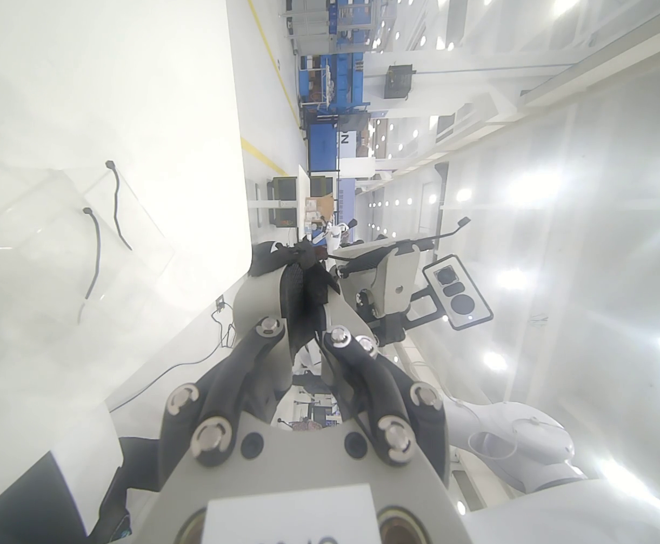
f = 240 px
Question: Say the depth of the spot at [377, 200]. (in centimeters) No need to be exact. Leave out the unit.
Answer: 652

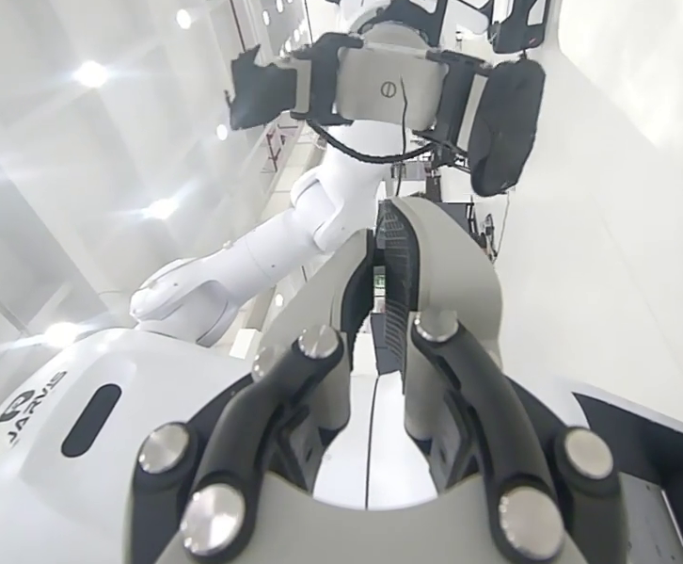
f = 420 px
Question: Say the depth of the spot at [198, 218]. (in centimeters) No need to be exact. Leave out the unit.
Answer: 647

